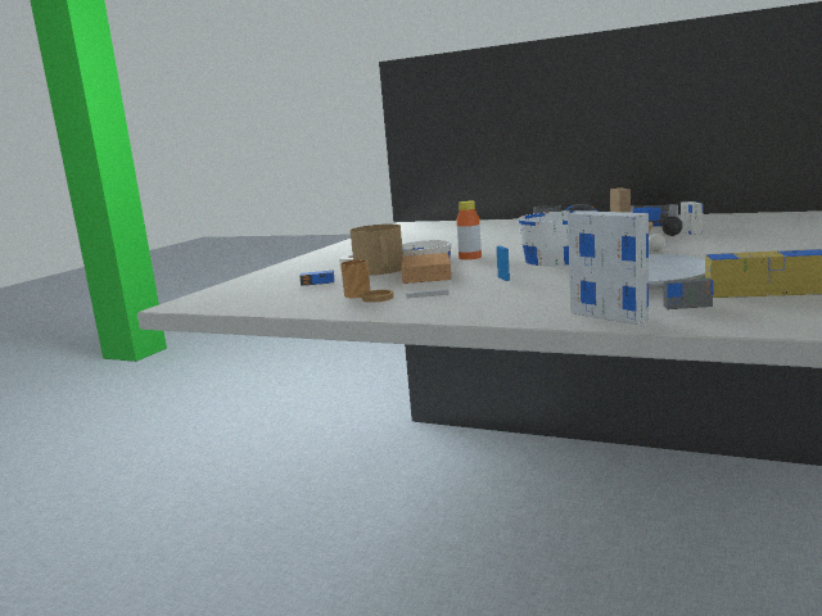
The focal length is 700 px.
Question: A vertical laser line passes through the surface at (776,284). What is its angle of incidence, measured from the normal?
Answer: 90 deg

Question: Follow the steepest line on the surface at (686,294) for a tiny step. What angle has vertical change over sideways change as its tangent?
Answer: 90 deg

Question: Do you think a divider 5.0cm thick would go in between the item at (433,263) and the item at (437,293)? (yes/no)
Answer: yes

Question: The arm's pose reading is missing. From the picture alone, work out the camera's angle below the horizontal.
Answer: 14 deg

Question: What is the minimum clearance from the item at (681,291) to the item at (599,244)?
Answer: 5.0cm

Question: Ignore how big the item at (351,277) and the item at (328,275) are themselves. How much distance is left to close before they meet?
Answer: 10.0cm

